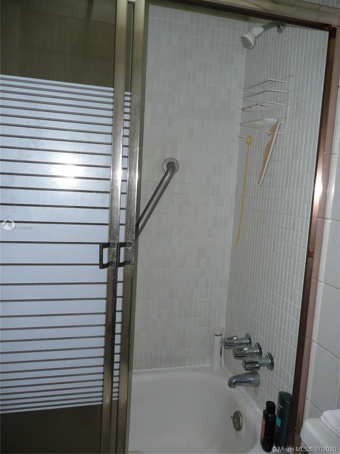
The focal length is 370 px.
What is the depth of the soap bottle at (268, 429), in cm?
134.4
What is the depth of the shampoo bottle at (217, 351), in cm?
191.6
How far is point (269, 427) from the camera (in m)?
1.325
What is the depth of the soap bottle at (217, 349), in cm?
191.6
